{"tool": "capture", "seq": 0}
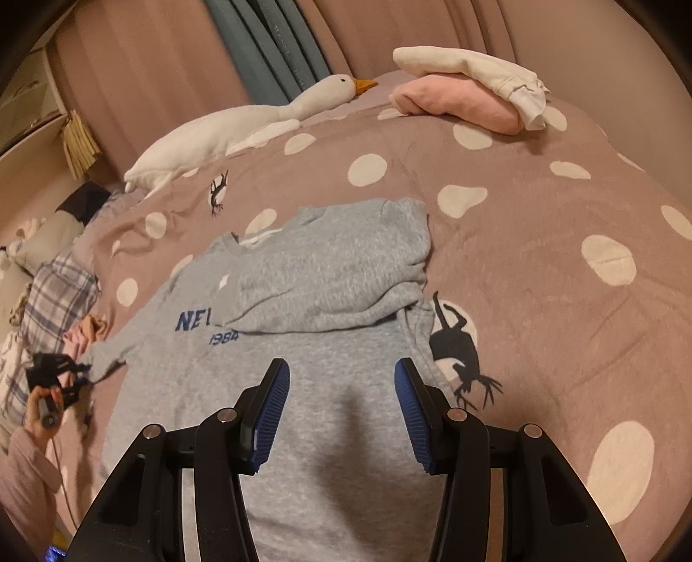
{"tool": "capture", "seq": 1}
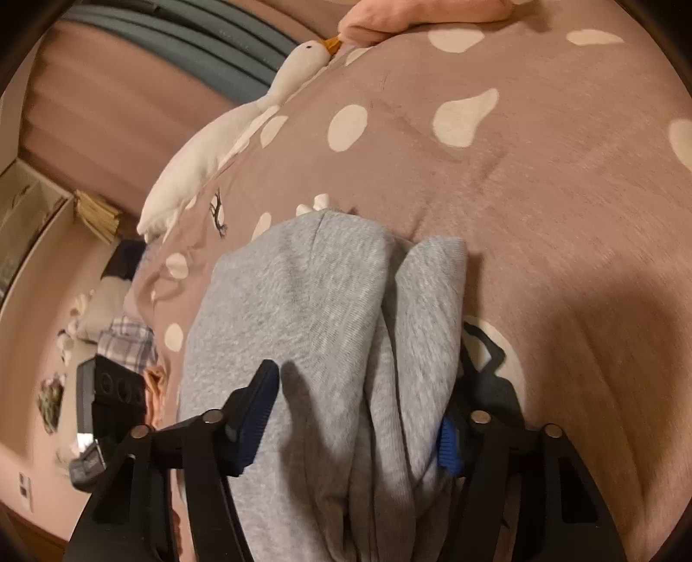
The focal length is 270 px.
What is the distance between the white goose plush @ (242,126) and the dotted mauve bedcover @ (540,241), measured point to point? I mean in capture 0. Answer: I get 0.756 m.
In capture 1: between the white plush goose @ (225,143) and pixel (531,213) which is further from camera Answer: the white plush goose @ (225,143)
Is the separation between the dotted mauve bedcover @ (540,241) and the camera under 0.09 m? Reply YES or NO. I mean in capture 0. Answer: NO.
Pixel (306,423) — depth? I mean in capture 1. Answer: Roughly 0.098 m.
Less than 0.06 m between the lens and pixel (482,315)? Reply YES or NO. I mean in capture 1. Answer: NO.
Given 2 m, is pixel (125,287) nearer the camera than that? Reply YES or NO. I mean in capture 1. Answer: YES.
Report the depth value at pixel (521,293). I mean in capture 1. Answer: The depth is 0.092 m.
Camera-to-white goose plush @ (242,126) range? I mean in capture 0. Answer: The depth is 0.603 m.
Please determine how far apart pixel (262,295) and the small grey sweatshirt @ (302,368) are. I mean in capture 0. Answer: Roughly 0.120 m.
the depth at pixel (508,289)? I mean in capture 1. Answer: Depth: 0.097 m.
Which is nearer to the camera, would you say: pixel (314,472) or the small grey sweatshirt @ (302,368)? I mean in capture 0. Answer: That's pixel (314,472).
